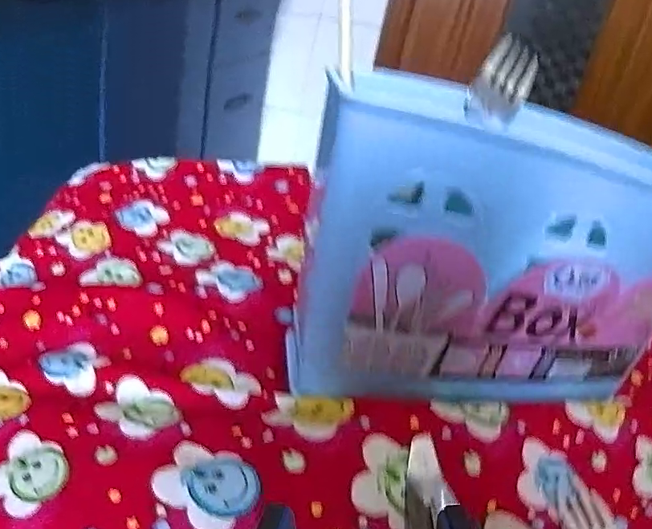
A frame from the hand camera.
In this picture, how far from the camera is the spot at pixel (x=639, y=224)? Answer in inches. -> 6.8 inches
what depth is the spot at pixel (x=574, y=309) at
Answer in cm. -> 19.3 centimetres
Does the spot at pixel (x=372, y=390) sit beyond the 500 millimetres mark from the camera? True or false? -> False
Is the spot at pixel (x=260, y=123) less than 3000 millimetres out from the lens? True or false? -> True
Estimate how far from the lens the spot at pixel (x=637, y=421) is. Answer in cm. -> 21.8 centimetres
